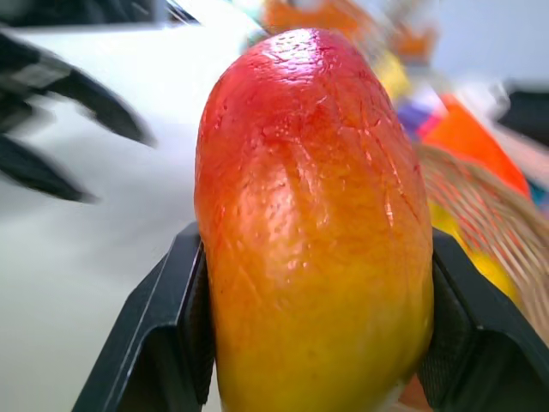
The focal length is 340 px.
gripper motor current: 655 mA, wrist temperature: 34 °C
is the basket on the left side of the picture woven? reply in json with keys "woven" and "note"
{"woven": true, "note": "the basket is on the right side, not the left"}
Quick one: depth of the mango at x=313, y=232? Reply in plain English.
The z-distance from the camera to the mango at x=313, y=232 is 5.7 centimetres.
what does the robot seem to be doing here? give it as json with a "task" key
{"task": "picking up or moving a toy-like fruit near a woven basket"}
How far away from the viewer does the spot at x=448, y=280 sit? Reply in plain English.
As far as I can tell, the spot at x=448, y=280 is 6.6 centimetres from the camera.
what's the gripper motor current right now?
the gripper motor current is 655 mA.
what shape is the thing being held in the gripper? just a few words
a rounded, elongated oval
